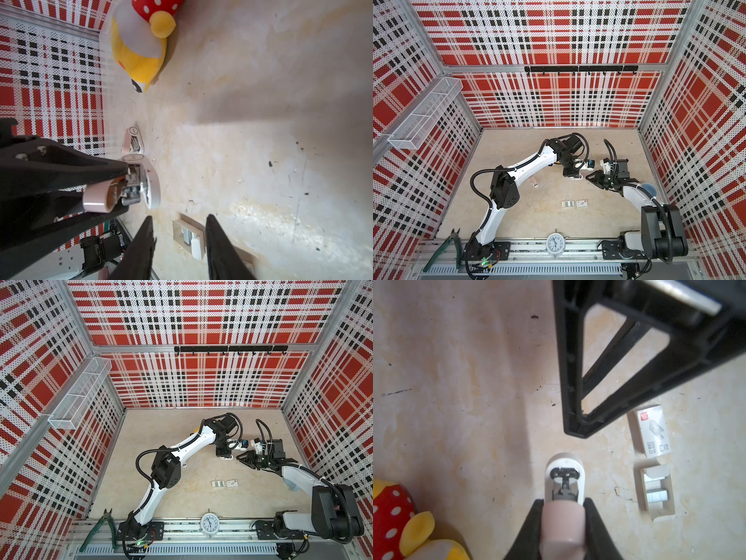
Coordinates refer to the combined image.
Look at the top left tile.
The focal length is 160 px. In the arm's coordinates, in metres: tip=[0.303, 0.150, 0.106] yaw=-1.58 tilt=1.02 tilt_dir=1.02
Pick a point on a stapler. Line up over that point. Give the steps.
Stapler: at (98, 197)
Spot straight below the gripper: (258, 191)
Gap right in the picture: about -0.038 m
Gap up in the picture: about 0.014 m, ignoring height (the point only appears below the landing spot because of the viewpoint)
Picture right, in the arm's axes = (cos(yaw), sin(yaw)) = (cos(-1.58), sin(-1.58)) = (-0.009, -1.000)
Picture up, in the arm's axes = (-sin(yaw), cos(yaw)) = (1.000, -0.009)
Move = gap right * picture right + gap up * picture up = -0.038 * (-0.009, -1.000) + 0.014 * (1.000, -0.009) = (0.014, 0.038) m
New position = tip + move = (0.303, 0.150) + (0.014, 0.038) = (0.317, 0.188) m
Distance to move = sqrt(0.014^2 + 0.038^2) = 0.040 m
Lined up before the move (within 0.02 m)? 0.040 >= 0.02, so no
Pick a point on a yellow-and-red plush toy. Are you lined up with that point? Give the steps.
Yellow-and-red plush toy: at (142, 48)
Spot straight below the gripper: (258, 191)
Gap right in the picture: about -0.134 m
Gap up in the picture: about 0.167 m
Picture right, in the arm's axes = (cos(yaw), sin(yaw)) = (cos(-1.58), sin(-1.58)) = (-0.009, -1.000)
Picture up, in the arm's axes = (-sin(yaw), cos(yaw)) = (1.000, -0.009)
Move = gap right * picture right + gap up * picture up = -0.134 * (-0.009, -1.000) + 0.167 * (1.000, -0.009) = (0.168, 0.132) m
New position = tip + move = (0.303, 0.150) + (0.168, 0.132) = (0.471, 0.282) m
Distance to move = sqrt(0.168^2 + 0.132^2) = 0.214 m
Lined up (within 0.02 m)? 0.214 >= 0.02, so no
